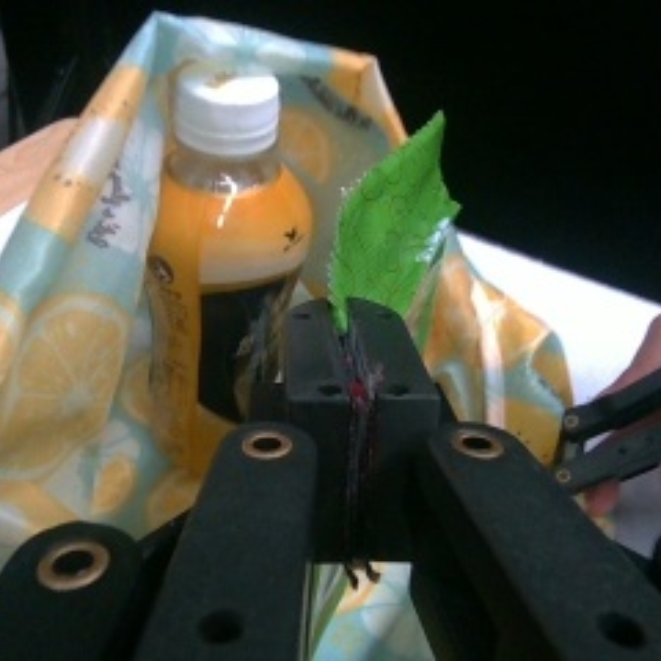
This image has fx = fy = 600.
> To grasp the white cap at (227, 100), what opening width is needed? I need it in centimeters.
about 2.9cm
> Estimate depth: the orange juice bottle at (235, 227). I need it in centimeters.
about 18.0cm
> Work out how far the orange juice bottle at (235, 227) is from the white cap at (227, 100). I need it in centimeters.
about 3.6cm
